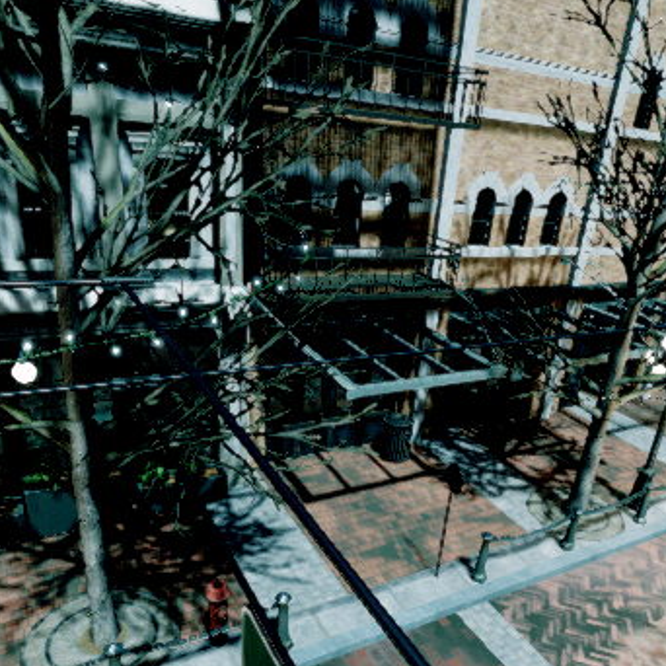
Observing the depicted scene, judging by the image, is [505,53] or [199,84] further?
[505,53]

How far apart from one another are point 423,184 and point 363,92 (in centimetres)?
195

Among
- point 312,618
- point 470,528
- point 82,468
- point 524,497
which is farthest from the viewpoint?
point 524,497

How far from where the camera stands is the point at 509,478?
12344mm

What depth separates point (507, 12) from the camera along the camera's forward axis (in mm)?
11626

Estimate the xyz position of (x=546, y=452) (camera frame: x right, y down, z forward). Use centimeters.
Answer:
(490, 275, 1356)

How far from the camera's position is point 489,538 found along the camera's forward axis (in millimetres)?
8955

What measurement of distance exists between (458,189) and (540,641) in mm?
8215

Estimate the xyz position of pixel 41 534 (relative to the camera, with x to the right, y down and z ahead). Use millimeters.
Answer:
(-4460, 3177, 9772)

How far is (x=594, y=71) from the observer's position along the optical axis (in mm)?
12797

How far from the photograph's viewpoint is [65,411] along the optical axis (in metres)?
10.2

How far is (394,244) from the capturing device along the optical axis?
12.2 m

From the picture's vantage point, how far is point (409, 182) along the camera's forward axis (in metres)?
11.8

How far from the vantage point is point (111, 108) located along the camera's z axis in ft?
30.0

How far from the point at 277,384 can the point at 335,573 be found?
175 inches

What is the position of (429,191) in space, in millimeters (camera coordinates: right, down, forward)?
(1855, -2517, 12009)

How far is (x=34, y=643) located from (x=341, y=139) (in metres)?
8.69

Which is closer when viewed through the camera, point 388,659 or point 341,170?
point 388,659

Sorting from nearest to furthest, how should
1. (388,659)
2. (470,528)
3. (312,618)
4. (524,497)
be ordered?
(388,659)
(312,618)
(470,528)
(524,497)

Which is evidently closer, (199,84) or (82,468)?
(82,468)

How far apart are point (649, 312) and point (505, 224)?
20.3 feet

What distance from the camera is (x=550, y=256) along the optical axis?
13.9 m

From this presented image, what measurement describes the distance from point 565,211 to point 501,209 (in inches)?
71.5
